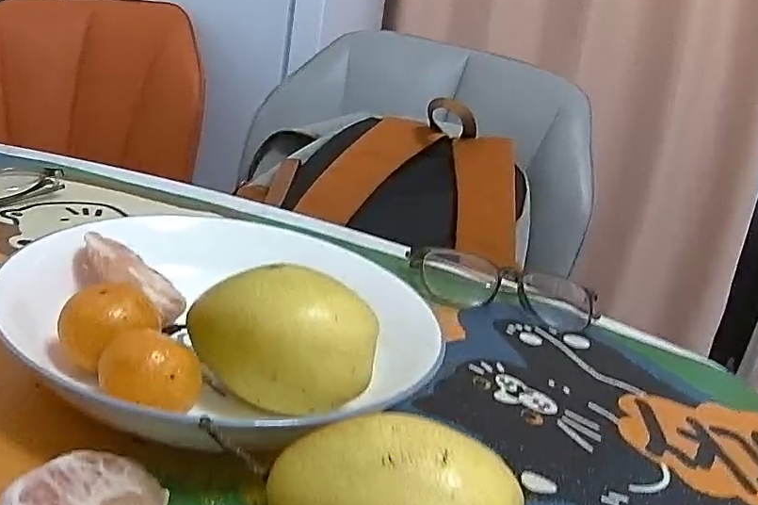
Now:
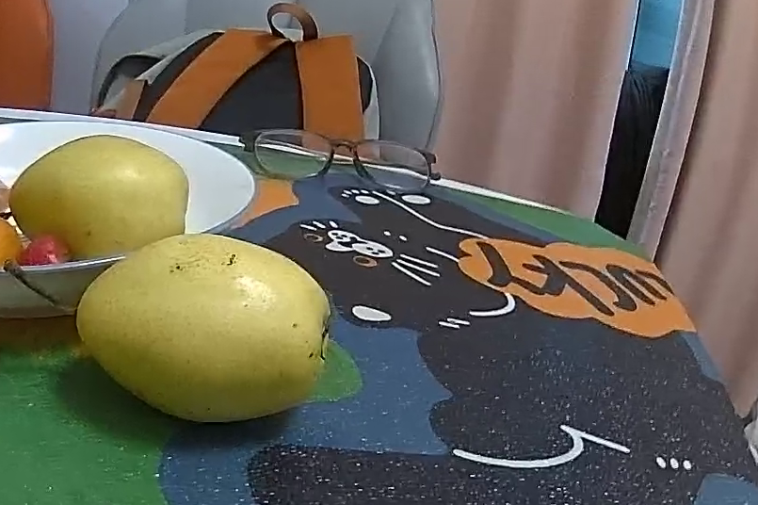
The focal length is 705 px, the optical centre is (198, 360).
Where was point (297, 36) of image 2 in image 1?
[455, 132]
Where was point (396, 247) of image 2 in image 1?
[561, 401]
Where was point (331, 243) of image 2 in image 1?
[499, 392]
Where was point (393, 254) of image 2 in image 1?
[557, 410]
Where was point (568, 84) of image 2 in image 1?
[703, 198]
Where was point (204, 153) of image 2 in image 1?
[384, 282]
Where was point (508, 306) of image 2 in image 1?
[664, 481]
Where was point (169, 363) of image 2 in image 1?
out of view
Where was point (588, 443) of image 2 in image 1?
out of view
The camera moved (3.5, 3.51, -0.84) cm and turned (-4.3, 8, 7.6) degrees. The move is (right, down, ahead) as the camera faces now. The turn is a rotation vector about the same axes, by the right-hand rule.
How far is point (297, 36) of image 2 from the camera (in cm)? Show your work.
In image 1: (455, 132)
Lens distortion: too large to triangulate
Estimated depth: about 79.1 cm
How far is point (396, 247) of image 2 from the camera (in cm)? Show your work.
In image 1: (561, 401)
Lens distortion: too large to triangulate
Estimated depth: about 37.3 cm
